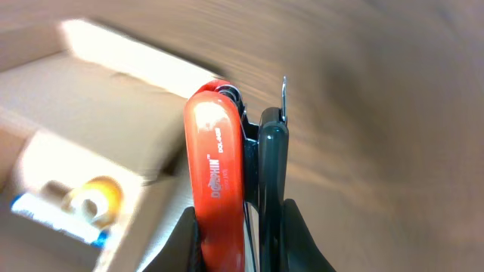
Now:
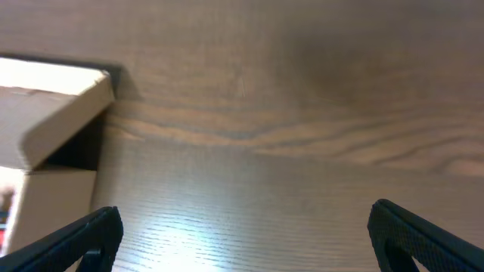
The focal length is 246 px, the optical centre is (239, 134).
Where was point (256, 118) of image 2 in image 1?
[355, 159]
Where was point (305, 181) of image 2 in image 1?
[394, 236]
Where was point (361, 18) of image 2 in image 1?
[481, 81]
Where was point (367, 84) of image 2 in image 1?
[474, 150]
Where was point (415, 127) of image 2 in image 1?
out of view
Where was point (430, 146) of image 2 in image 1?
out of view
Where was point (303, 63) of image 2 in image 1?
[413, 113]
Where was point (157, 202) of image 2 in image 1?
hidden
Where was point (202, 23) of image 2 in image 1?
[315, 44]
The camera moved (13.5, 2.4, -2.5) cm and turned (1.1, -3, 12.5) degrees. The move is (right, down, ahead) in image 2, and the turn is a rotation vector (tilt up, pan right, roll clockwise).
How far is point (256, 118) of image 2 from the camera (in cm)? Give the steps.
Same point in image 1: (355, 159)
Lens distortion: small
With the camera's turn undone = (355, 159) rotated by (-1.1, 3, -12.5) degrees = (375, 137)
Parallax in x = 375 - 256 = 119 px
Pixels from centre = 375 - 239 = 136 px
Depth = (focal length · move right - pixels from centre · move ahead) / parallax = (246 · 13.5 - 136 · (-2.5)) / 119 = (3321 - (-340)) / 119 = 3661 / 119 = 30.8 cm
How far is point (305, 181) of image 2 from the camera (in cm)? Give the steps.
Same point in image 1: (394, 236)
Lens distortion: small
With the camera's turn undone = (394, 236) rotated by (-1.1, 3, -12.5) degrees = (434, 206)
Parallax in x = 434 - 305 = 129 px
Pixels from centre = 434 - 239 = 195 px
Depth = (focal length · move right - pixels from centre · move ahead) / parallax = (246 · 13.5 - 195 · (-2.5)) / 129 = (3321 - (-487.5)) / 129 = 3808.5 / 129 = 29.5 cm
